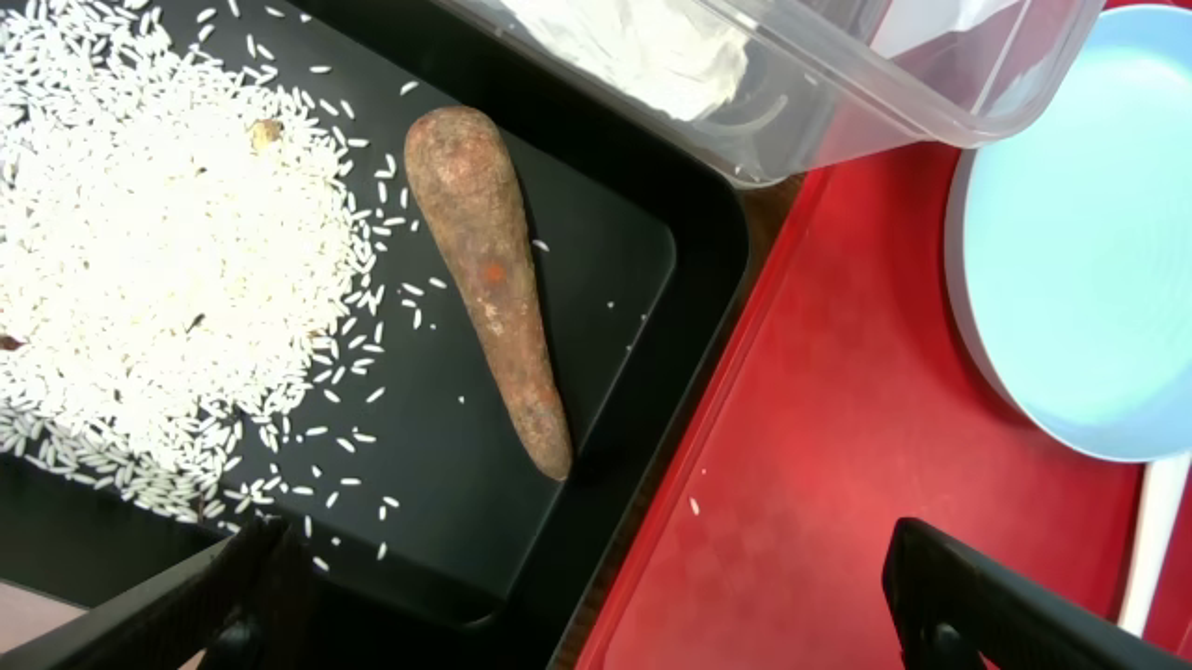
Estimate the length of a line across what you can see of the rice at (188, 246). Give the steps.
Physical span ≈ 14.8 cm
Endpoints: (188, 53), (188, 522)
Apparent span = 522 - 53 = 469 px
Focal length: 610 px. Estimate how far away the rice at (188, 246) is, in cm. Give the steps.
Depth = focal length · physical span / apparent span = 610 · 14.8 / 469 = 19.2 cm
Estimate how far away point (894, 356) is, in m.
0.247
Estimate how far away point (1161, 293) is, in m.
0.272
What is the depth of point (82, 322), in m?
0.183
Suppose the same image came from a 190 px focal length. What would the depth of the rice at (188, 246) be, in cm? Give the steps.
Depth = focal length · physical span / apparent span = 190 · 14.8 / 469 = 6.0 cm
